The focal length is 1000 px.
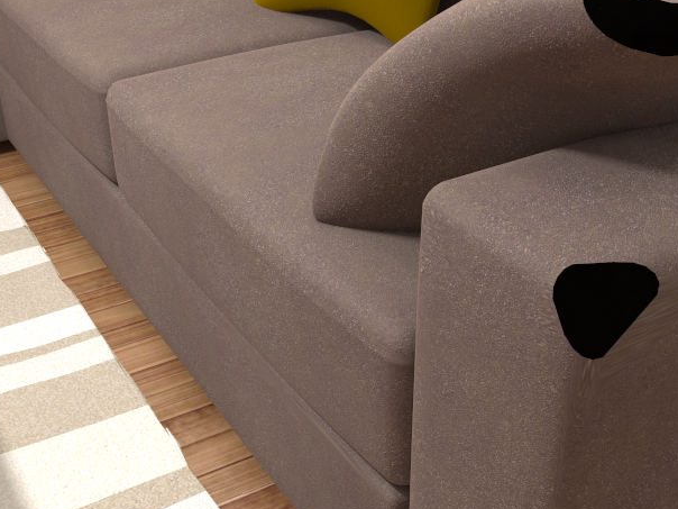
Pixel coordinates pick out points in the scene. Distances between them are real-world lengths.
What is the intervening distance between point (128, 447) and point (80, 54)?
810 millimetres

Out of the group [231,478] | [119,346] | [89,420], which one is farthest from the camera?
[119,346]

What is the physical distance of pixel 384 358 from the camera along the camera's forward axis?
117 centimetres

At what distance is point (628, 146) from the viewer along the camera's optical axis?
1085 mm

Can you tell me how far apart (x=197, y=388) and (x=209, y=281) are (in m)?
0.41

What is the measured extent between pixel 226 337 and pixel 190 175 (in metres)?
0.28

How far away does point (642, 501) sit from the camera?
40.2 inches

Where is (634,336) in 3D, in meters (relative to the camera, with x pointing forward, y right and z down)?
(0.89, 0.26, 0.07)

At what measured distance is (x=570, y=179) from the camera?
102cm

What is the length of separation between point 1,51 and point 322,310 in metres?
1.68

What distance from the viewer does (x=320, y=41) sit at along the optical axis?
2.05m

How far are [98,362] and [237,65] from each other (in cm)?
66

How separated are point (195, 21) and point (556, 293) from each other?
3.94ft

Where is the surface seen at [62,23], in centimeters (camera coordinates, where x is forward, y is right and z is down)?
(218, -61, -51)

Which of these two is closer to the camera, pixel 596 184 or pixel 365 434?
pixel 596 184

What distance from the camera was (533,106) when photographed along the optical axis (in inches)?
42.0

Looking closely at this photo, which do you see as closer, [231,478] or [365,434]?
[365,434]

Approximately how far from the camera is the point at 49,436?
5.97ft

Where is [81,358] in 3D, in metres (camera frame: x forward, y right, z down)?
(2.03, -0.53, 0.21)

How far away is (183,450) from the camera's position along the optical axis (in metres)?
1.79

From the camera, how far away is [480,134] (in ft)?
3.74

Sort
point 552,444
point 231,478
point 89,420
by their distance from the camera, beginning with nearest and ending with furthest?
point 552,444 → point 231,478 → point 89,420

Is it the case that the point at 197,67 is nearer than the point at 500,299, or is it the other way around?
the point at 500,299
